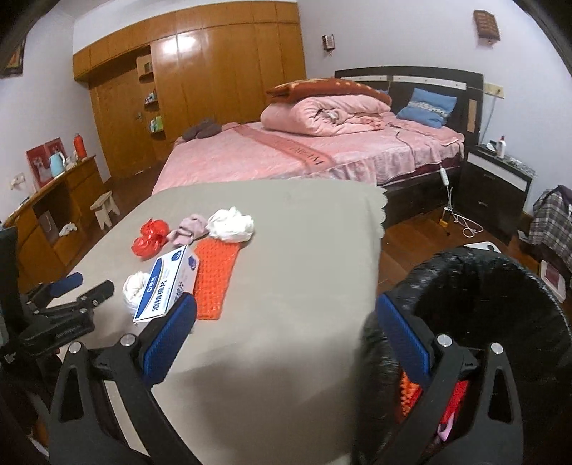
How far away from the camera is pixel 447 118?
112.5cm

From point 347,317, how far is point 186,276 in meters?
0.179

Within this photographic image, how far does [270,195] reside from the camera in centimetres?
42.6

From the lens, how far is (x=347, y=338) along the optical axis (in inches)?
7.22

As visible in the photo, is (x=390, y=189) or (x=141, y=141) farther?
(x=141, y=141)

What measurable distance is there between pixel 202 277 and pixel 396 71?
2.284 metres

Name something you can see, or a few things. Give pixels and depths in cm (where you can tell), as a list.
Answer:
- pink bed (322, 150): 88.9 cm
- orange mat (216, 274): 25.9 cm
- black nightstand (497, 182)
- black bin (501, 286)

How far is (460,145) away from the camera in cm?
109.1

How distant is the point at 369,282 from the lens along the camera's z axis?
23.9 centimetres

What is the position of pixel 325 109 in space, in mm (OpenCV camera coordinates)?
(214, -681, 1046)

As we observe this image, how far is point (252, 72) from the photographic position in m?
2.553

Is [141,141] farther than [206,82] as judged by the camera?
Yes

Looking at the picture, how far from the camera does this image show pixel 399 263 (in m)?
0.907

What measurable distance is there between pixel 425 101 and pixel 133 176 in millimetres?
4064

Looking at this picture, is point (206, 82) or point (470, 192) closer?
point (470, 192)

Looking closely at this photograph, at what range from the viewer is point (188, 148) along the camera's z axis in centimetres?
132.9

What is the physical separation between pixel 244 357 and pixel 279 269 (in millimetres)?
120

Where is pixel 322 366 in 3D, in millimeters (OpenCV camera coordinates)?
(31, 114, 165)
